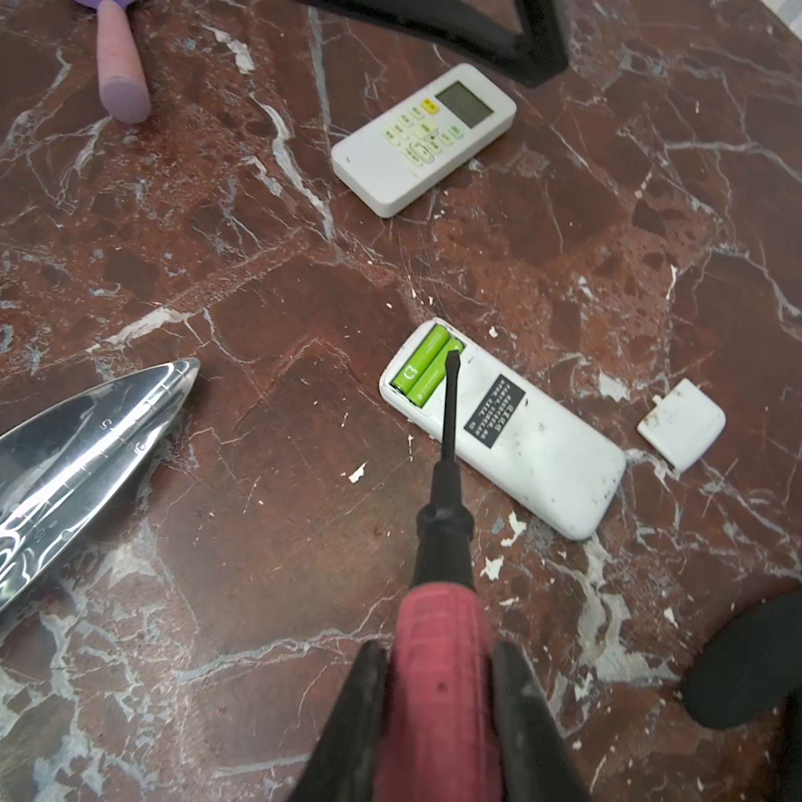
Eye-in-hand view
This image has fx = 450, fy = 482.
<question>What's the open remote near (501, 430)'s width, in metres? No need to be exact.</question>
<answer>0.05</answer>
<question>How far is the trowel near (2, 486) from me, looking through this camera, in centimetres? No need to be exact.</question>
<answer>20</answer>
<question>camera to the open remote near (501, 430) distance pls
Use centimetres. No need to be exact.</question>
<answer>24</answer>
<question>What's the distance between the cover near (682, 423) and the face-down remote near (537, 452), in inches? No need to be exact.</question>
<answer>4</answer>
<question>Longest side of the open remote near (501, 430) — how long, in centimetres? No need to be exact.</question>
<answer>13</answer>
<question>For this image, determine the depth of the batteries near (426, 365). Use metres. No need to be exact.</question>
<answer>0.25</answer>
